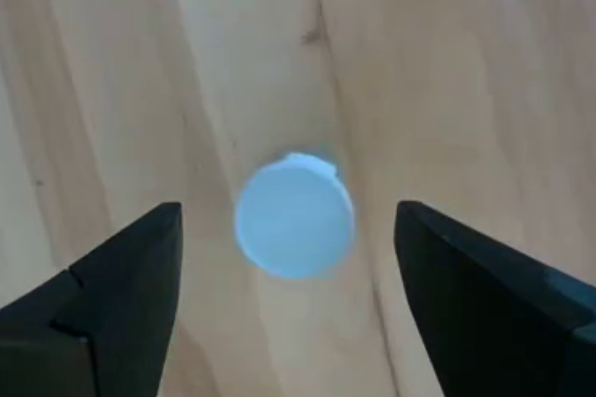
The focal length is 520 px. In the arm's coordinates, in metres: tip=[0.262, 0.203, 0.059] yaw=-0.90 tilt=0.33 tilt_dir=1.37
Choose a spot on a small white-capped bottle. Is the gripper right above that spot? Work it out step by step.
Small white-capped bottle: at (293, 216)
Where the gripper would land: (307, 223)
Offset right in the picture ≈ -0.003 m
Offset up in the picture ≈ 0.001 m
Picture right, in the arm's axes = (cos(yaw), sin(yaw)) = (cos(-0.90), sin(-0.90)) = (0.622, -0.783)
Picture up, in the arm's axes = (-sin(yaw), cos(yaw)) = (0.783, 0.622)
Move = offset right × picture right + offset up × picture up = -0.003 × (0.622, -0.783) + 0.001 × (0.783, 0.622) = (-0.001, 0.003) m
Goal = tip + move = (0.262, 0.203) + (-0.001, 0.003) = (0.261, 0.206) m
Length of the move = √((-0.001)² + 0.003²) = 0.003 m
Lined up (within 0.02 m)? 0.003 < 0.02, so yes
